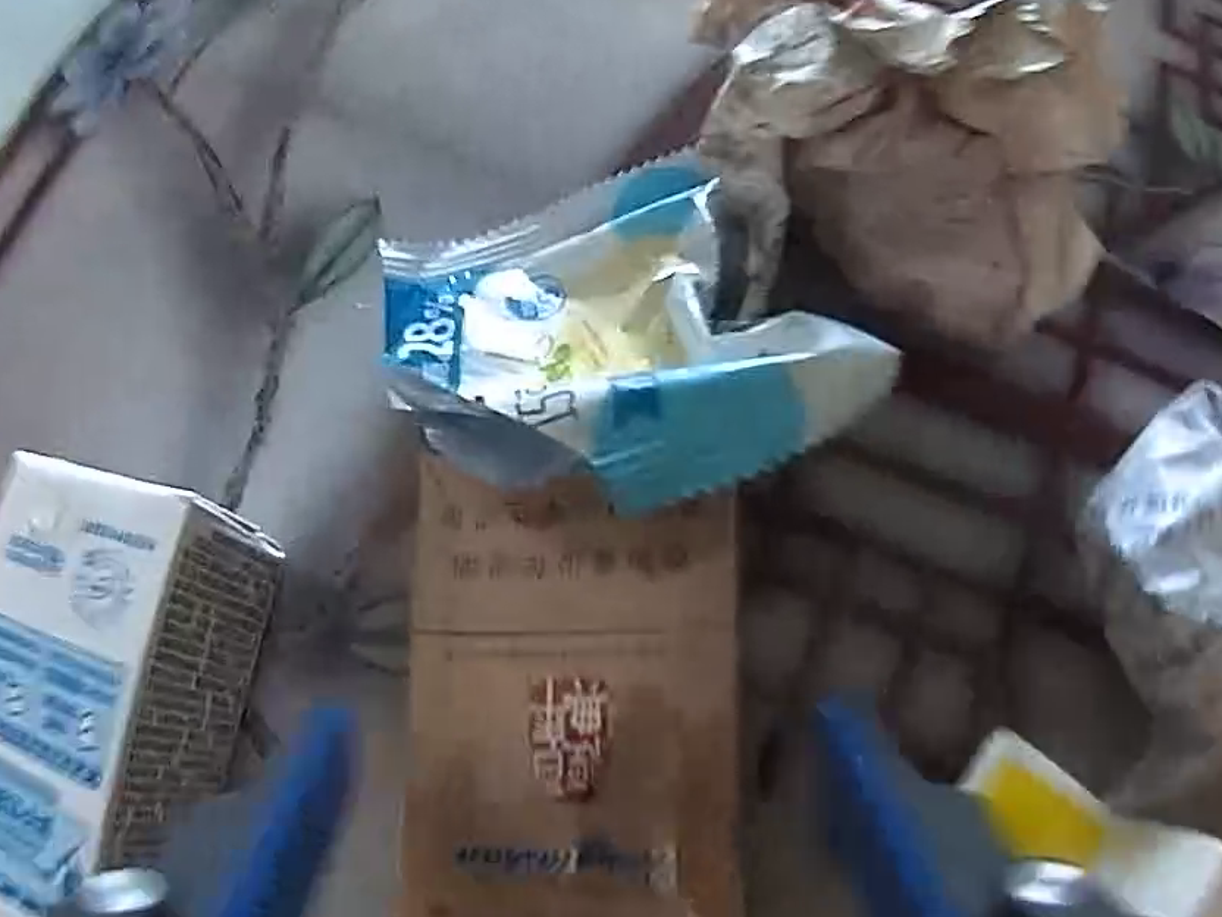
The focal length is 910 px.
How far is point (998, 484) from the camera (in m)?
0.16
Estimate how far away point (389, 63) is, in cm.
22.7
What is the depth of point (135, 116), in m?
0.24
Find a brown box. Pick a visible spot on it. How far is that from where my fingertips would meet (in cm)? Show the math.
Where the fingertips would meet: at (595, 727), depth ≈ 12.9 cm
Brown box: at (539, 594), depth ≈ 14.3 cm
Ahead = object depth - fingertip depth = 14.3 - 12.9 = 1.4 cm
Right of the fingertips ≈ -0.9 cm
Down from the fingertips ≈ -1.8 cm
Straight-line distance = sqrt(ahead^2 + right^2 + down^2) = sqrt(1.4^2 + (-0.9)^2 + (-1.8)^2) = 2.5 cm
